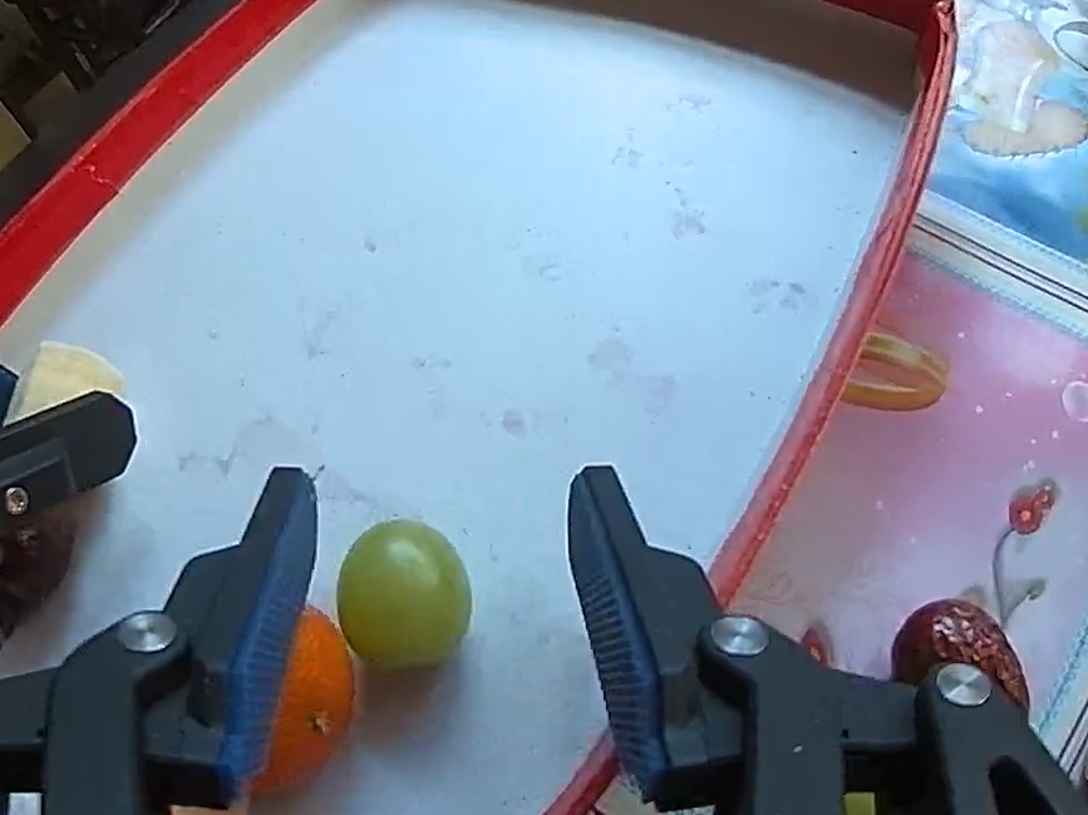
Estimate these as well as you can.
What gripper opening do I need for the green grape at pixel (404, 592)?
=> 23 mm.
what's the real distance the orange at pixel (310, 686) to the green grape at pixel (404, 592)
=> 22 mm.
